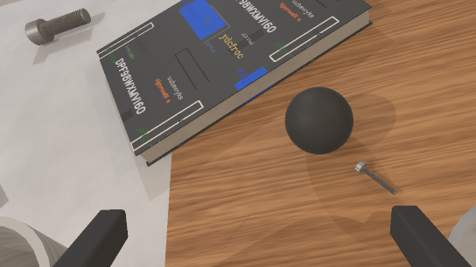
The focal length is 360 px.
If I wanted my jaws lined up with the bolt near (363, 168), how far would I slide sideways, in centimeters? right 6.0 cm
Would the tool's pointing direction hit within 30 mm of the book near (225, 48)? no
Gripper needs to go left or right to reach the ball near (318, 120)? right
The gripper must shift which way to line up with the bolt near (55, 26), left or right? left
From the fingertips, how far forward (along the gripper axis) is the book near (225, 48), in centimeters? 16.9 cm
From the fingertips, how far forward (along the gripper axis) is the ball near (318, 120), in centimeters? 7.5 cm
